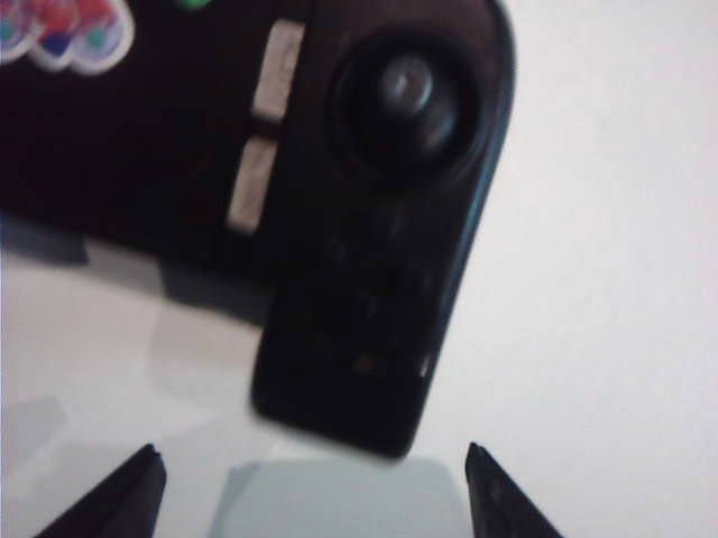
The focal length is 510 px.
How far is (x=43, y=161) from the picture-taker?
0.12m

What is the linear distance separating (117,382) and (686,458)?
0.578ft

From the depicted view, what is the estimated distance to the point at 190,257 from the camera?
11.6 cm

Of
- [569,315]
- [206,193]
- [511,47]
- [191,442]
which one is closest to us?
[511,47]

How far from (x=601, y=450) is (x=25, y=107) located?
173 millimetres

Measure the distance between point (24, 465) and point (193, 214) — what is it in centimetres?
14.1

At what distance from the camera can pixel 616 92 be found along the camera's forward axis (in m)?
0.12

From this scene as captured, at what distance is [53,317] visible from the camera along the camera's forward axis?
0.555ft

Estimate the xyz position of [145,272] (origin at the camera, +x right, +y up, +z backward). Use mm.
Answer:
(-69, -2, -159)

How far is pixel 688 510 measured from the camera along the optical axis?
14.8cm

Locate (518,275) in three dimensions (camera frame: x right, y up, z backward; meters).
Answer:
(0.042, -0.002, -0.141)

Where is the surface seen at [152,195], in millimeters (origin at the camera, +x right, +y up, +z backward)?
(-48, 16, -114)

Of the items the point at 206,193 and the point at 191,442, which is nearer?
the point at 206,193

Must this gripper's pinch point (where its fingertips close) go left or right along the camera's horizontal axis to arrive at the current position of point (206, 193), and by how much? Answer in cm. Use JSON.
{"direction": "left", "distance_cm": 2.6}

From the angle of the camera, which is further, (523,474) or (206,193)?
(523,474)

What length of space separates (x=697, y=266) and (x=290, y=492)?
0.457ft

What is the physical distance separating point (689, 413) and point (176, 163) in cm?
14.8

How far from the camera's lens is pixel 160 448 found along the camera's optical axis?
0.575 ft

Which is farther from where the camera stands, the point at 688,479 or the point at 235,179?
the point at 688,479

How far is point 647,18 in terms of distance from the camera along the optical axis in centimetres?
12.0

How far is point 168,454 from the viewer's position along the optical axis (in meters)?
0.17

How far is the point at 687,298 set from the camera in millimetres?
134

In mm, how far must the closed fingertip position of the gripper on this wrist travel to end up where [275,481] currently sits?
85

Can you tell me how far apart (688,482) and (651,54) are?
0.12m

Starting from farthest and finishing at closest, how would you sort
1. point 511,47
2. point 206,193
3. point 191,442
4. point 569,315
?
point 191,442 > point 569,315 > point 206,193 > point 511,47

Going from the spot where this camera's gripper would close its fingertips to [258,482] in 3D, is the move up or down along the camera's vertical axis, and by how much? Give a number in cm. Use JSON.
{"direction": "down", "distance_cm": 3.5}

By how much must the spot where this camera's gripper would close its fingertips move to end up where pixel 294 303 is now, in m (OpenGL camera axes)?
(-0.005, 0.030, -0.008)
